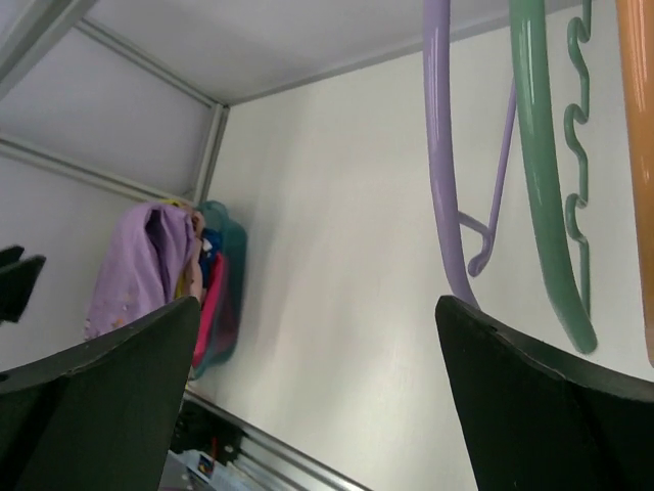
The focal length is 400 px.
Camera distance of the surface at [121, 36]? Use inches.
Roughly 34.6 inches from the viewpoint.

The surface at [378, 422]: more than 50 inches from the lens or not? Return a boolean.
false

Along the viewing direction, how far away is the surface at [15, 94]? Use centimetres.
About 77.0 centimetres from the camera.

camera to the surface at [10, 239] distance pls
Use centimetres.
Close to 77.3 centimetres.

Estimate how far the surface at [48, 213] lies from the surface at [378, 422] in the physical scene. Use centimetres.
Around 76.4 centimetres, point to point.

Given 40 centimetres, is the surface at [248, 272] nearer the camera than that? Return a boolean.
false

